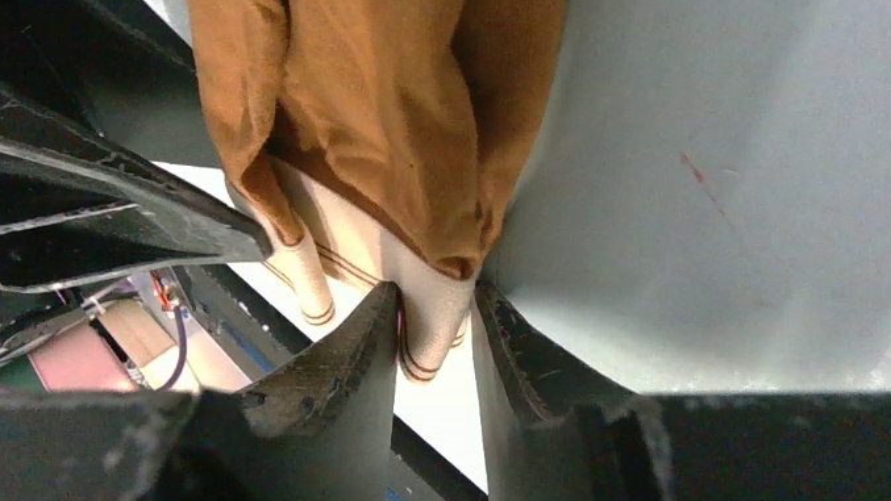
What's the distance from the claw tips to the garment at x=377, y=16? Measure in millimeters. 80mm, roughly.
